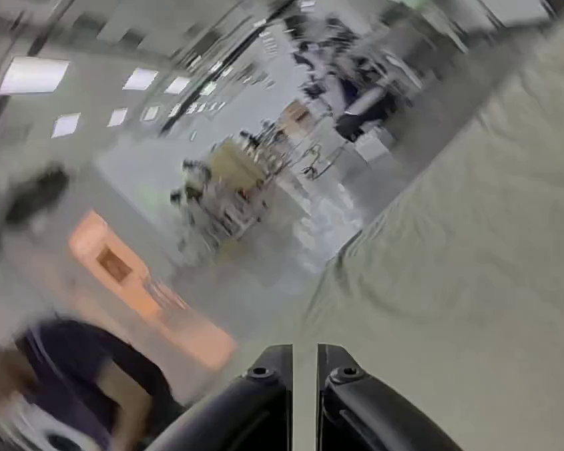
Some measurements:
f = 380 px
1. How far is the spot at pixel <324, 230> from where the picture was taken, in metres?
3.13m
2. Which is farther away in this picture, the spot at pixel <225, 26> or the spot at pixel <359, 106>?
The spot at pixel <225, 26>
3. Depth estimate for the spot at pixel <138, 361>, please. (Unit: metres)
0.93m
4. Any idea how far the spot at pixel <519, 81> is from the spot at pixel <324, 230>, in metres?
2.40m
